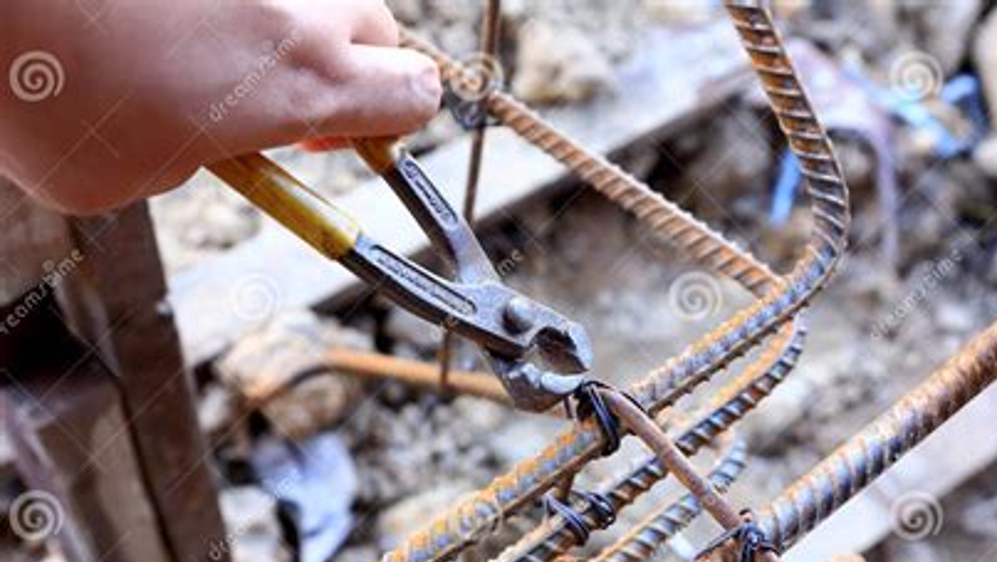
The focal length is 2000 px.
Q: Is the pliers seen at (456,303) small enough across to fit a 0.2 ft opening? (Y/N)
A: Y
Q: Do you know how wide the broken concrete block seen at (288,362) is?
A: 0.3 ft
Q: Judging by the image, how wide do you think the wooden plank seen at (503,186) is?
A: 0.2 ft
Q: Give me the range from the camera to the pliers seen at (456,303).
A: 2.7 ft
